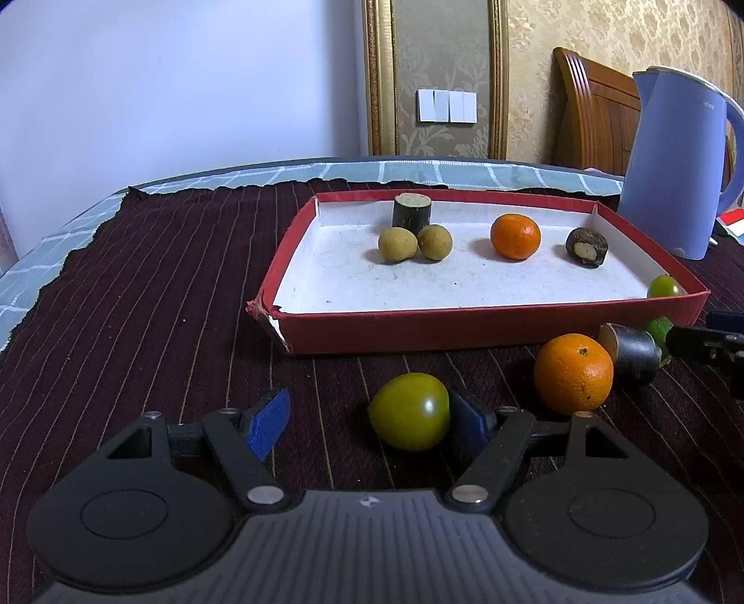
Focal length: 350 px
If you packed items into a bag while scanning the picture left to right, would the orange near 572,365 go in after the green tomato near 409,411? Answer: Yes
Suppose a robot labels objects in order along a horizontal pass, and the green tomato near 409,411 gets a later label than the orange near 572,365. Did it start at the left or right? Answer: Right
